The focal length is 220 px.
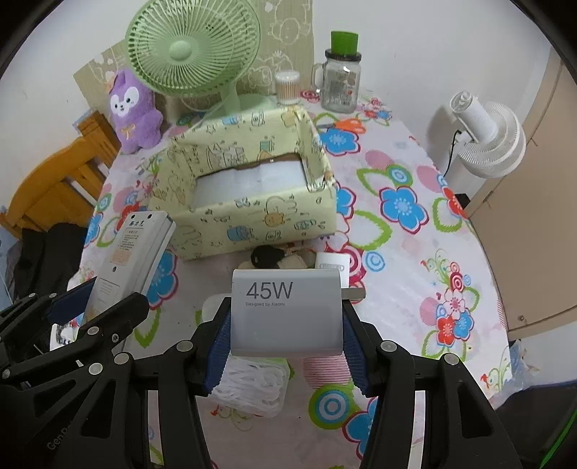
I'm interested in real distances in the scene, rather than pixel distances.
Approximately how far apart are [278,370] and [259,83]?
0.58 metres

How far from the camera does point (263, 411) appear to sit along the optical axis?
0.601ft

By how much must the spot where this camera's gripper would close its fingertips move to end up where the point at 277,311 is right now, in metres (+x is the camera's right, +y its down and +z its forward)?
(-0.005, -0.006, -0.027)

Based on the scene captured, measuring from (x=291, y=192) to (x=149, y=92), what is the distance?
44.4cm

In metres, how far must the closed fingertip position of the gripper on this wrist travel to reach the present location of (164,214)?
0.10

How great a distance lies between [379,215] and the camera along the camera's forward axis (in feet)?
0.95

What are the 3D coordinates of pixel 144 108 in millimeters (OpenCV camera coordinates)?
(-315, -307, 343)

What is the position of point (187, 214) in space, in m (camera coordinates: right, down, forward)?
(-0.093, -0.030, 0.192)

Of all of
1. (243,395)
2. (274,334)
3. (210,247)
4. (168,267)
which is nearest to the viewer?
(274,334)

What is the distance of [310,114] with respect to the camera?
0.41m

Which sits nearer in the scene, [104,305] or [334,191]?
[104,305]

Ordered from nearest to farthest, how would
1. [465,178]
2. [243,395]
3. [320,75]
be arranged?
[243,395] < [320,75] < [465,178]

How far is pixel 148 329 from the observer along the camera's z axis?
241 millimetres

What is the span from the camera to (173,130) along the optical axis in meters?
0.44

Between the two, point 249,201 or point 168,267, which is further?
point 168,267

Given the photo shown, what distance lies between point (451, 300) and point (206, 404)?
1.087 feet

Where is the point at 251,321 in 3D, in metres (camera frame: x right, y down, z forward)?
(-0.017, 0.036, 0.101)

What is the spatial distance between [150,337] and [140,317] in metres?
0.17

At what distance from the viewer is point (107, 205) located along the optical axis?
35.1 centimetres

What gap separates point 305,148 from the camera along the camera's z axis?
0.27 meters

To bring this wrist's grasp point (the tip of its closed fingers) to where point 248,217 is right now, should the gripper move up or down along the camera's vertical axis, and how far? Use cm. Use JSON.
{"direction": "up", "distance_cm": 6.4}

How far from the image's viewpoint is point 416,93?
0.48m

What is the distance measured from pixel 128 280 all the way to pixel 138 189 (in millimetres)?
342

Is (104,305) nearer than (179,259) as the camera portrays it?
Yes

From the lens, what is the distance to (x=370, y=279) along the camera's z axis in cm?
25.2

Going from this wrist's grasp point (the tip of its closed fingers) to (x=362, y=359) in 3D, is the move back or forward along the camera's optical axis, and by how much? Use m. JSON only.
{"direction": "back", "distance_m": 0.058}

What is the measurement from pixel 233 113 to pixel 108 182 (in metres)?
0.34
